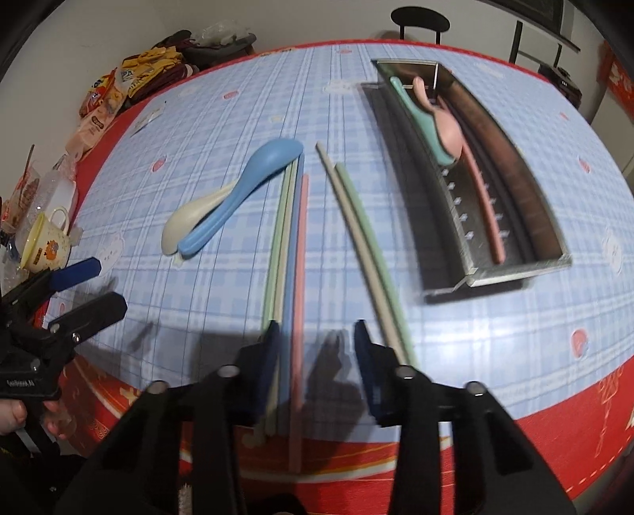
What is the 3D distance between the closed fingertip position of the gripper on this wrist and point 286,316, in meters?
0.034

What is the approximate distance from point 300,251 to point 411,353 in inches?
4.01

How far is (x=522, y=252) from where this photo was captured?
0.142 meters

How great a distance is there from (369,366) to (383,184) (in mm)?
151

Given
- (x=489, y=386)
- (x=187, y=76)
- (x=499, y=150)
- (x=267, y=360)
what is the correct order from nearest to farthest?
(x=267, y=360)
(x=489, y=386)
(x=499, y=150)
(x=187, y=76)

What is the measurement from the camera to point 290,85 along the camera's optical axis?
28.4 centimetres

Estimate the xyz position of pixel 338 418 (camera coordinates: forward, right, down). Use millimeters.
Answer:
(129, 15, 96)

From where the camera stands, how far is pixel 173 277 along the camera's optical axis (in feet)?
0.617

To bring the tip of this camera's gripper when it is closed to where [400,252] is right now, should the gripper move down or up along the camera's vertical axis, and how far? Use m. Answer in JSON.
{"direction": "up", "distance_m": 0.045}

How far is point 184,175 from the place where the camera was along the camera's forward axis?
24.1 cm

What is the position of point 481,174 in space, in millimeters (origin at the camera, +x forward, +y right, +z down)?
(174, 152, -82)

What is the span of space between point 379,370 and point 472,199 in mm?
166

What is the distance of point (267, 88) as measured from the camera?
292 millimetres

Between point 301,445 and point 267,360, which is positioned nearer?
point 267,360

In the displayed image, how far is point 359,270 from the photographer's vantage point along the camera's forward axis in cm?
16.3

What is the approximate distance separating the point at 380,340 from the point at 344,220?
9.1 cm

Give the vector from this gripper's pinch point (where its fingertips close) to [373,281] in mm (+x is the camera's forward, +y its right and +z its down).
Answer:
(24, 36, -25)

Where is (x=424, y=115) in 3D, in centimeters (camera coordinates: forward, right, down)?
(19.3, 10.9, -14.8)

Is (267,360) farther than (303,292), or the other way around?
(303,292)

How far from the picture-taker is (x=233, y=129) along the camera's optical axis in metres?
0.258

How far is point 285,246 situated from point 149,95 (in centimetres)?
82.4

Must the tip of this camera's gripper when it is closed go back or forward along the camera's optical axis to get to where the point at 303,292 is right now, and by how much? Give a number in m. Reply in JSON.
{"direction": "forward", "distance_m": 0.034}

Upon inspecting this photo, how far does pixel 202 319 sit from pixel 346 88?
0.315 m

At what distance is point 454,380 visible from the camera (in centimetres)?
12.4

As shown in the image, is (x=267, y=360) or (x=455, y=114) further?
(x=455, y=114)

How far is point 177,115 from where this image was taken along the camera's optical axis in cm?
32.3

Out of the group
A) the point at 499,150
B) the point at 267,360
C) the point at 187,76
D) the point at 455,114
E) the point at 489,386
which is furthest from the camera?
the point at 187,76
